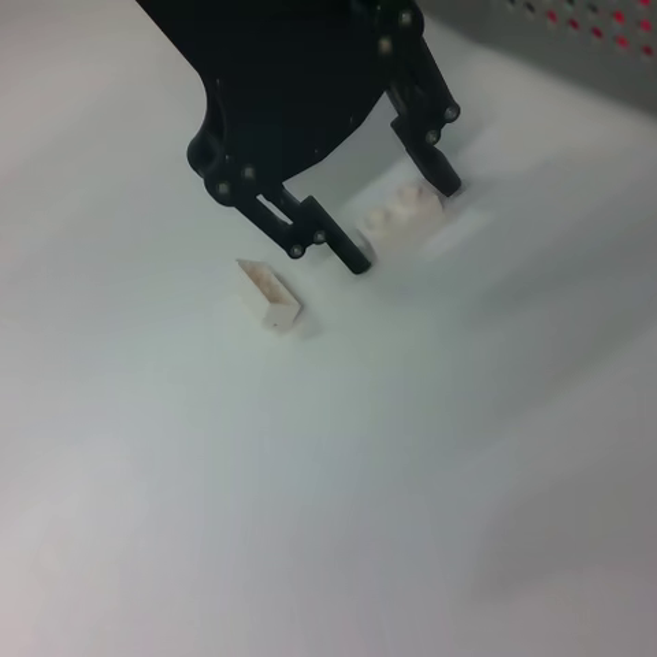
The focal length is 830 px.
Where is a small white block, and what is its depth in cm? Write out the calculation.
Location: (264, 294)
Edges: (249, 306), (278, 281)
Size in the image = √((278 - 249)² + (306 - 281)²) = 38 px
Physical size ≈ 1.6 cm
Distance = focal length · physical size / size in the image = 830 · 1.6 / 38 = 34.9 cm
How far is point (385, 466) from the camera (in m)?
0.28
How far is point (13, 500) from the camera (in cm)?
34.3
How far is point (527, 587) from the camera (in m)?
0.24
